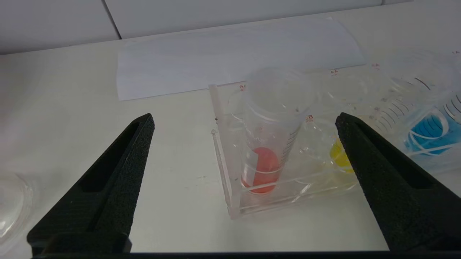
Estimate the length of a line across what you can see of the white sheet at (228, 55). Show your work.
True size ≈ 30.8 cm
Edge pixels: (117, 71), (352, 38)
Size in pixels = √((352 - 117)² + (71 - 38)²) = 237 px
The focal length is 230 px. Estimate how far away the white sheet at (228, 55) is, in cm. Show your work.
Distance from the camera = focal length · true size / size in pixels = 230 · 30.8 / 237 = 29.9 cm
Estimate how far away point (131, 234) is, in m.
0.19
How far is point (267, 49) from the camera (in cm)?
30.0
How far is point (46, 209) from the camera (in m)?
0.20
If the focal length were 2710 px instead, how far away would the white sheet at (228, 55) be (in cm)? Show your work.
Distance from the camera = focal length · true size / size in pixels = 2710 · 30.8 / 237 = 352.2 cm
